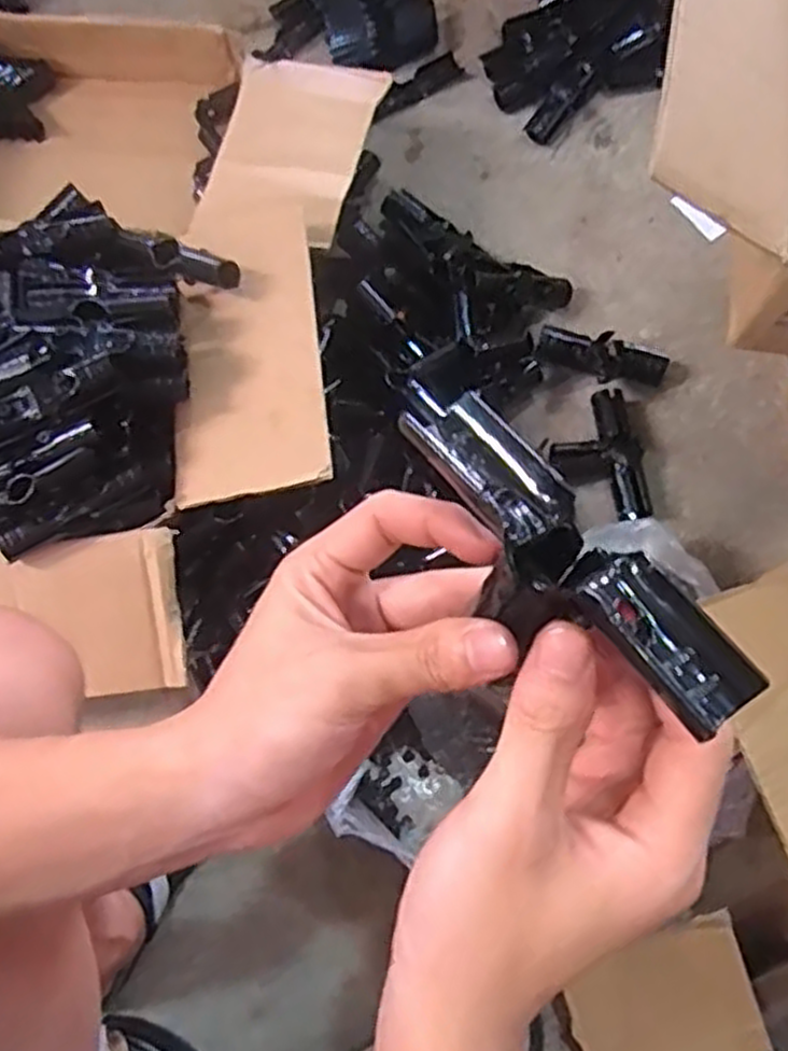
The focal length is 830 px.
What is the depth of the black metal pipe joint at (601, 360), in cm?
83.5
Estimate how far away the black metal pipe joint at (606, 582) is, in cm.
25.6
